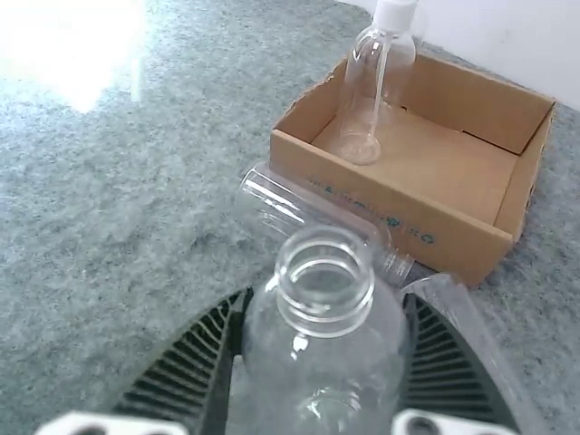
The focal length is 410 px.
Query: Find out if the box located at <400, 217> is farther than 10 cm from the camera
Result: Yes
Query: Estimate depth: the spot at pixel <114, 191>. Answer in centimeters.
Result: About 29.1 cm
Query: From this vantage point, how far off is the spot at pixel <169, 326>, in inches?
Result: About 9.2 in
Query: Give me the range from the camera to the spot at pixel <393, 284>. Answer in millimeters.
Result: About 252 mm
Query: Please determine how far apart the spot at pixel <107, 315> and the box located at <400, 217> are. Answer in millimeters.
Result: About 181 mm
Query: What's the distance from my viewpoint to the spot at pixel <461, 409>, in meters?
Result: About 0.081 m
